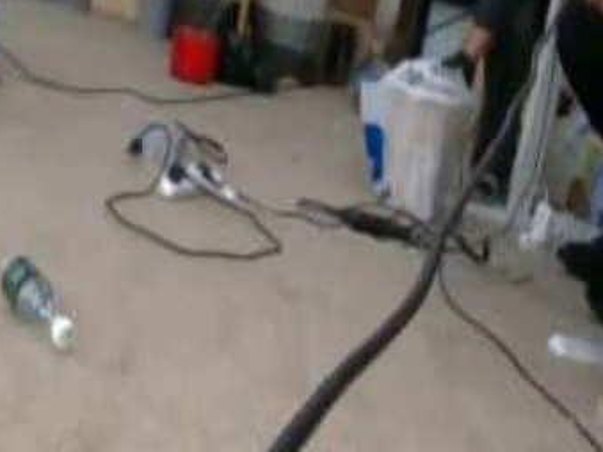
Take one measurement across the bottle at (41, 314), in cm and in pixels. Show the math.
Physical span: about 14.6 cm
Opposite edges: (10, 262), (62, 349)
Span in pixels = sqrt((62 - 10)^2 + (349 - 262)^2) = 101 px
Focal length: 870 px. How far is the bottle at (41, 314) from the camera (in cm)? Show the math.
Depth = focal length * physical span / span in pixels = 870 * 14.6 / 101 = 125.8 cm
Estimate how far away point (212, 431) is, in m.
1.157
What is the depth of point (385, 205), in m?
2.458
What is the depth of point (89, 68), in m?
3.300
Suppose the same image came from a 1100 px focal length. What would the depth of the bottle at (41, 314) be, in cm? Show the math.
Depth = focal length * physical span / span in pixels = 1100 * 14.6 / 101 = 159.0 cm
